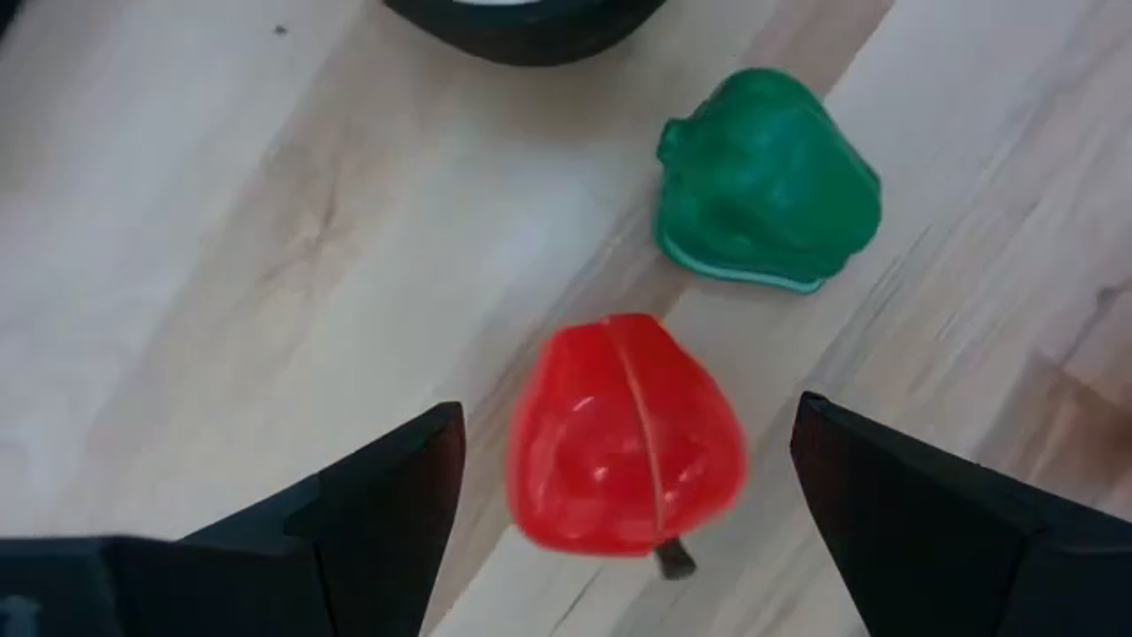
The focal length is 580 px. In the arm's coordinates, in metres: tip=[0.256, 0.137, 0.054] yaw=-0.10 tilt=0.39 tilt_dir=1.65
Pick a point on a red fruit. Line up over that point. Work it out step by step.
Red fruit: at (623, 439)
Spot straight below the gripper: (623, 414)
Offset right in the picture ≈ 0.001 m
Offset up in the picture ≈ -0.006 m
Picture right, in the arm's axes = (cos(yaw), sin(yaw)) = (cos(-0.10), sin(-0.10)) = (0.995, -0.100)
Picture up, in the arm's axes = (-sin(yaw), cos(yaw)) = (0.100, 0.995)
Move = offset right × picture right + offset up × picture up = 0.001 × (0.995, -0.100) + (-0.006) × (0.100, 0.995) = (0.000, -0.006) m
Target = tip + move = (0.256, 0.137) + (0.000, -0.006) = (0.256, 0.131) m
Distance to move = √(0.000² + (-0.006)²) = 0.006 m
Lined up already (within 0.02 m)? 0.006 < 0.02, so yes
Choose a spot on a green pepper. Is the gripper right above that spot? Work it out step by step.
Green pepper: at (768, 177)
Spot straight below the gripper: (623, 414)
Offset right in the picture ≈ 0.033 m
Offset up in the picture ≈ 0.052 m
Picture right, in the arm's axes = (cos(yaw), sin(yaw)) = (cos(-0.10), sin(-0.10)) = (0.995, -0.100)
Picture up, in the arm's axes = (-sin(yaw), cos(yaw)) = (0.100, 0.995)
Move = offset right × picture right + offset up × picture up = 0.033 × (0.995, -0.100) + 0.052 × (0.100, 0.995) = (0.038, 0.048) m
Target = tip + move = (0.256, 0.137) + (0.038, 0.048) = (0.294, 0.185) m
Distance to move = √(0.038² + 0.048²) = 0.061 m
Lined up (within 0.02 m)? 0.061 ≥ 0.02, so no
